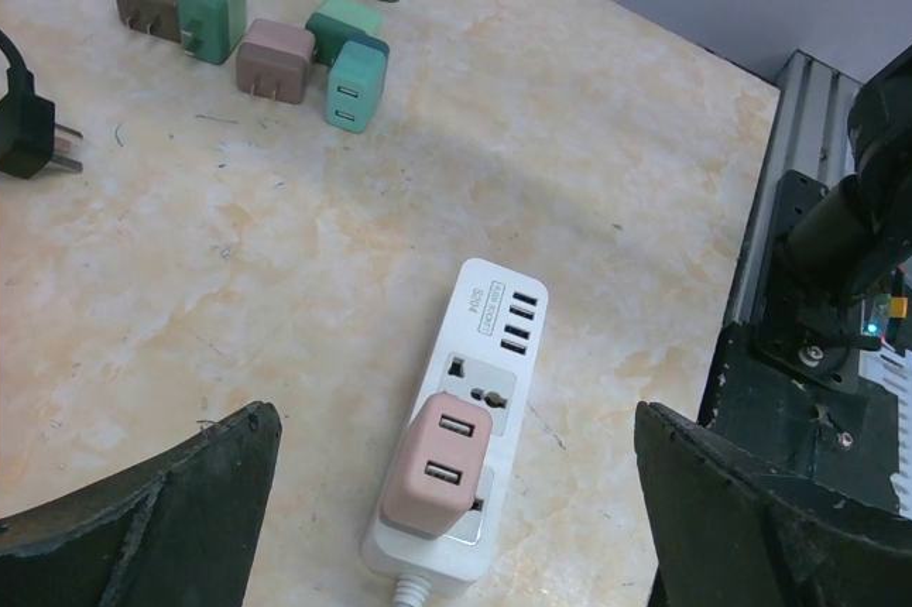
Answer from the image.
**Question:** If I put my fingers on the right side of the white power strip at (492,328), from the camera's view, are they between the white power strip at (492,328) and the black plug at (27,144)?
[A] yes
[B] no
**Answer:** B

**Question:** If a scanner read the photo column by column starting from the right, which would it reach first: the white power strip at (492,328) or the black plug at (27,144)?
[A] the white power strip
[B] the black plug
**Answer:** A

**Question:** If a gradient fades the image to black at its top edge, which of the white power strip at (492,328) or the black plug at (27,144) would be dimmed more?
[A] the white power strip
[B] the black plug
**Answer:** B

